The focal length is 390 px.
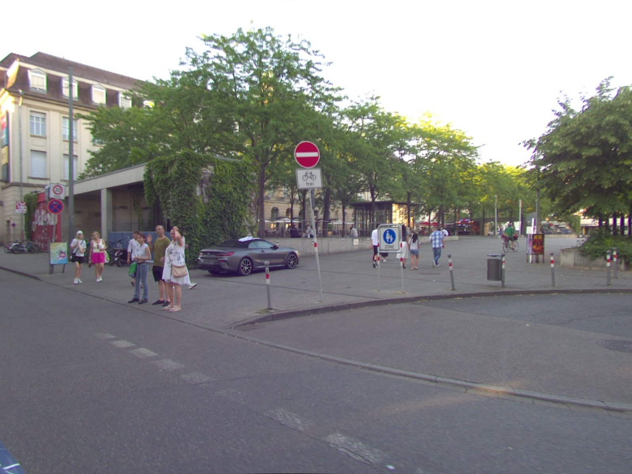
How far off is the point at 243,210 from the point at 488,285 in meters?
11.5

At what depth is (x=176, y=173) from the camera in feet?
55.4

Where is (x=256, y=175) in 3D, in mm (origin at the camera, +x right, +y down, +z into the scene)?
(-3079, -3028, 19946)

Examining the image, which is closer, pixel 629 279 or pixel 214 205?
pixel 629 279

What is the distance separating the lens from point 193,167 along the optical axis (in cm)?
1685

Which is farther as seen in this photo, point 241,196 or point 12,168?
point 12,168

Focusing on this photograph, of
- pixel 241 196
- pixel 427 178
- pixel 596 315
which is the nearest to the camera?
pixel 596 315

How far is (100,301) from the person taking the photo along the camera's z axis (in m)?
9.72

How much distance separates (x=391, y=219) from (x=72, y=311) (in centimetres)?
4623

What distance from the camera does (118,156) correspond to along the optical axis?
2990 cm

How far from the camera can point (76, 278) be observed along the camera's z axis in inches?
519

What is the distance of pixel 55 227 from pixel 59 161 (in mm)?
21598

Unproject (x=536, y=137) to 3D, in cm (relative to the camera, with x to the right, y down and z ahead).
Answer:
(953, -419, 1770)

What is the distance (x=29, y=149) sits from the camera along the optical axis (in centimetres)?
4412

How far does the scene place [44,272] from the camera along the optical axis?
1648 cm

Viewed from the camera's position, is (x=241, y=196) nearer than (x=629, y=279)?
No

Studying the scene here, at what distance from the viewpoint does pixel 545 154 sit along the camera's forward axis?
18832mm

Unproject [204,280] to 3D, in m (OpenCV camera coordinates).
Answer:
(-3.96, 1.49, 13.69)

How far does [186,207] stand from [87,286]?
543 centimetres

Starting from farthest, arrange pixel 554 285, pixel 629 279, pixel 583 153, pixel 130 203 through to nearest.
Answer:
pixel 130 203 > pixel 583 153 > pixel 629 279 > pixel 554 285

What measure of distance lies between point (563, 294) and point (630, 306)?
2271 mm

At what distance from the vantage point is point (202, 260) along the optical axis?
14.4 metres

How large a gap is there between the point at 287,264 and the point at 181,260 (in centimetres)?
863
